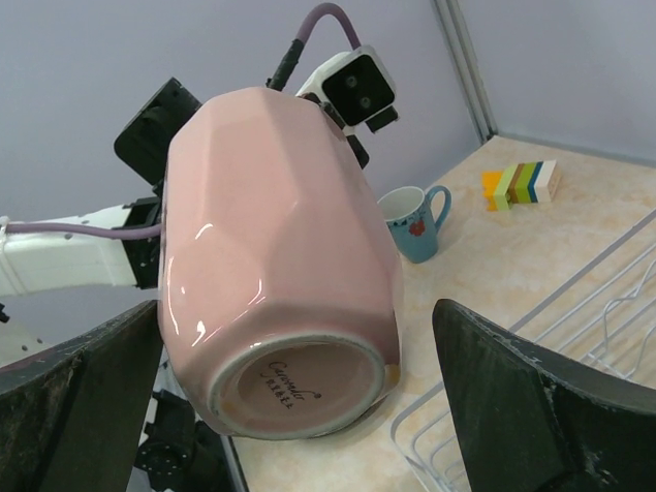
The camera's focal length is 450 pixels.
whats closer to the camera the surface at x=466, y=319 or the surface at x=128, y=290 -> surface at x=466, y=319
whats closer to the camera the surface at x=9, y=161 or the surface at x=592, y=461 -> surface at x=592, y=461
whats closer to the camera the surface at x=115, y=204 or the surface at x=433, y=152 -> surface at x=115, y=204
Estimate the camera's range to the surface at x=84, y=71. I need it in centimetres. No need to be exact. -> 63
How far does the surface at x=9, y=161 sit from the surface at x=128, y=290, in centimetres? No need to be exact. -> 27
